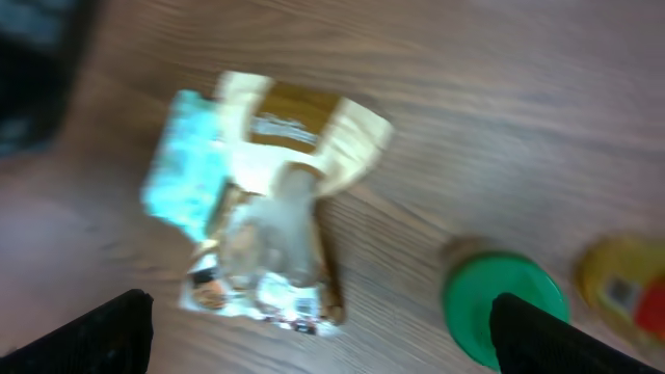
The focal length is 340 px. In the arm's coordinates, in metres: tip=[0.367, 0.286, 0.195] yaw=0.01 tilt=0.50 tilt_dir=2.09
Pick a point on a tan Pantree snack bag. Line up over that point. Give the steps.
Tan Pantree snack bag: at (306, 139)
Where the gripper would land: (390, 227)
Gap right in the image ≈ -0.059 m
Gap up in the image ≈ 0.071 m
Image right, in the arm's axes = (cos(yaw), sin(yaw)) = (cos(0.01), sin(0.01)) = (1.000, 0.010)
Image up, in the arm's axes = (-sin(yaw), cos(yaw)) = (-0.010, 1.000)
Move = gap right × image right + gap up × image up = -0.059 × (1.000, 0.010) + 0.071 × (-0.010, 1.000) = (-0.060, 0.070) m
New position = tip + move = (0.367, 0.286) + (-0.060, 0.070) = (0.307, 0.356) m
Distance to move = √((-0.060)² + 0.070²) = 0.092 m
Lined up before moving (within 0.02 m)? 0.092 ≥ 0.02, so no
